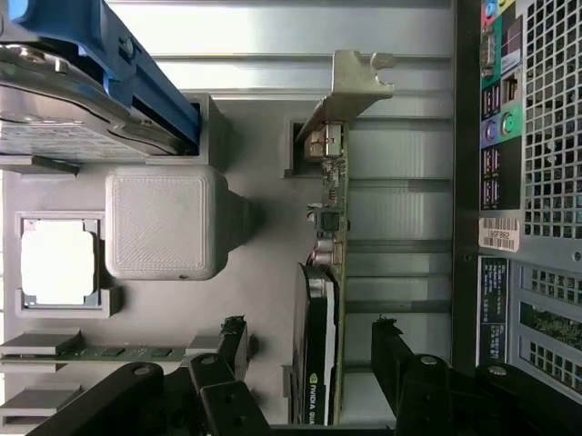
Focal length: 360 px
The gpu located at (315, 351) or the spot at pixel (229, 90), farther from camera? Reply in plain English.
I'd go with the spot at pixel (229, 90).
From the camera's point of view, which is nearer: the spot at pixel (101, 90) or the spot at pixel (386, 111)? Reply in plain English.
The closer one is the spot at pixel (101, 90).
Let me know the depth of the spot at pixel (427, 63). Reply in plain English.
9.0 in or so.
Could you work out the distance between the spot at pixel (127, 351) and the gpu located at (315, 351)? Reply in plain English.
My estimate is 5.1 in.
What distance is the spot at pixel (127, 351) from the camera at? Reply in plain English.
Somewhere near 8.5 in.
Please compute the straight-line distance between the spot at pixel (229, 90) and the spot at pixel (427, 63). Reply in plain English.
The distance is about 5.1 in.
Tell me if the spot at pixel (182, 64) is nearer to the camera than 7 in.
Nope.
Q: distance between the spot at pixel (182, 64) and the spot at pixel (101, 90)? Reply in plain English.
It's about 5.8 in.
